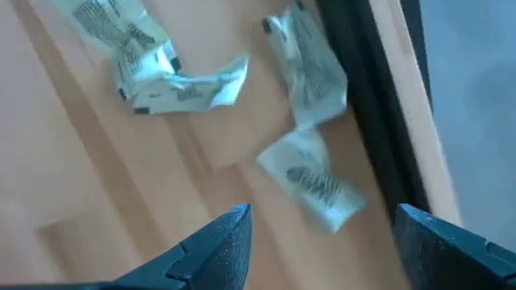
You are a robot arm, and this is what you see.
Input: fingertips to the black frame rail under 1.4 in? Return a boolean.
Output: false
